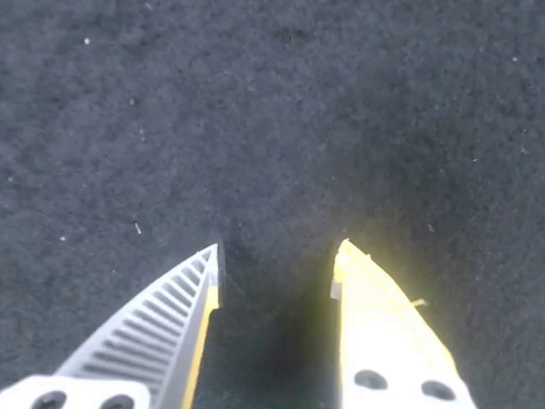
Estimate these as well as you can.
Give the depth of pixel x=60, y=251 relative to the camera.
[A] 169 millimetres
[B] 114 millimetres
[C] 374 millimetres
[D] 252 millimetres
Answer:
B
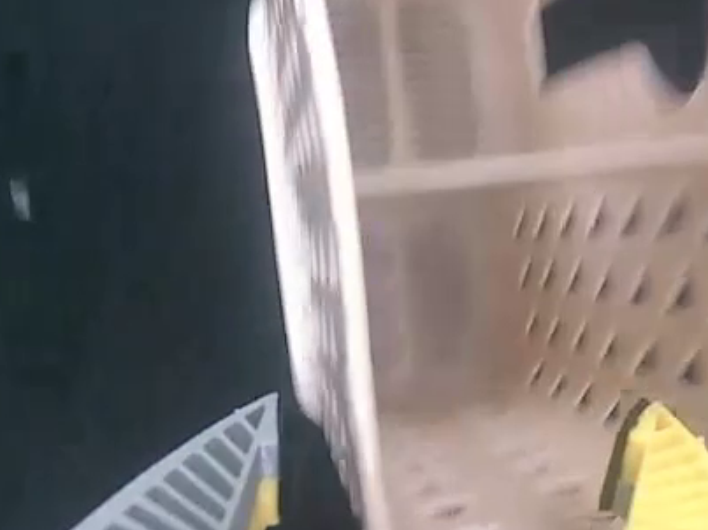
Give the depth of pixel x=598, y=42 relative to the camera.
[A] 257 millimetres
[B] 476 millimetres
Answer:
A
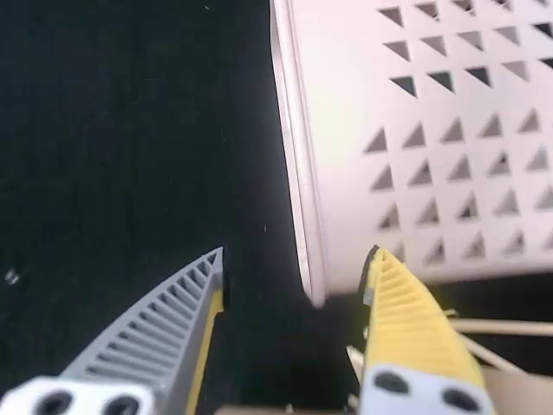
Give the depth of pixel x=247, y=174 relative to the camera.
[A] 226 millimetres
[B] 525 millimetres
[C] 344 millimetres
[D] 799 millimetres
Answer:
A
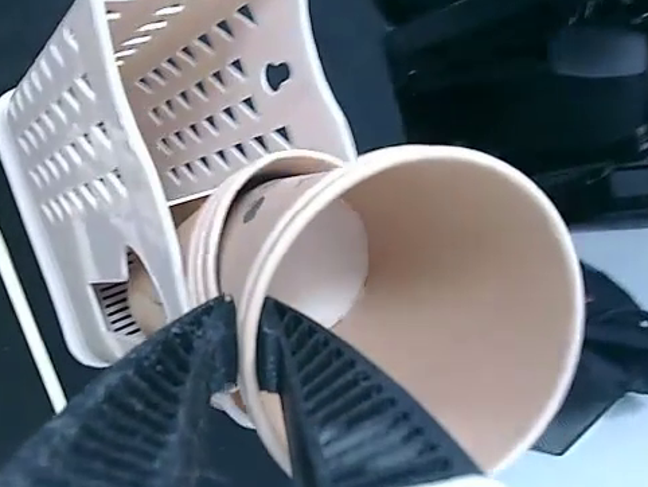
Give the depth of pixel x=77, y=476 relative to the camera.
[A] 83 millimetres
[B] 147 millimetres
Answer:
A
